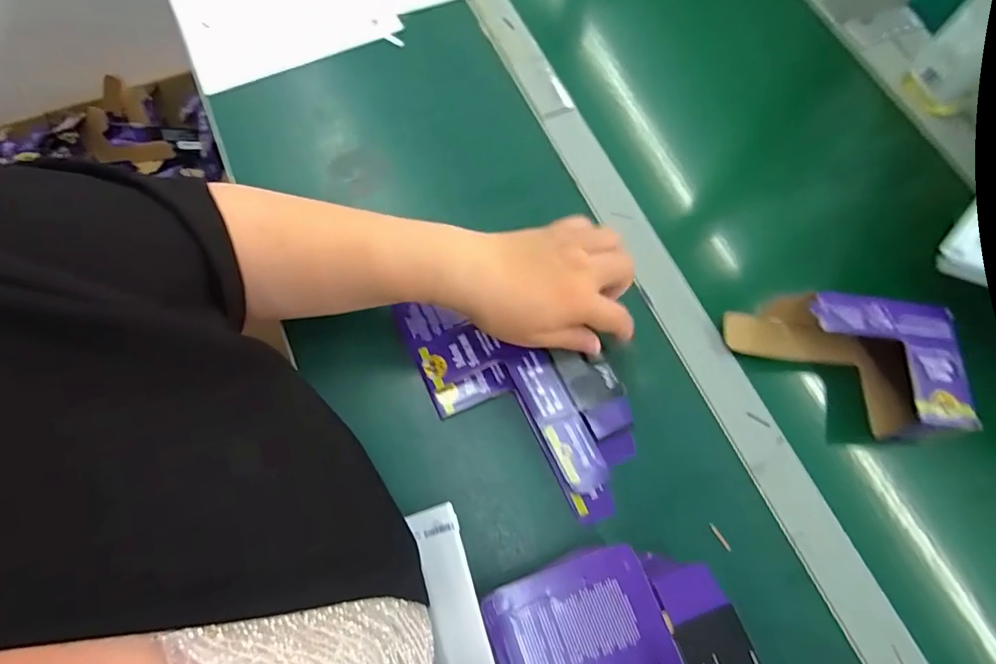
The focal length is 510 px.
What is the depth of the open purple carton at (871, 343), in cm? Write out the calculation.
Opposite edges: (726, 345), (960, 345)
Actual size ~ 18.2 cm
Size in pixels = 960 - 726 = 234 px
Distance = focal length * actual size / size in pixels = 510 * 18.2 / 234 = 39.7 cm
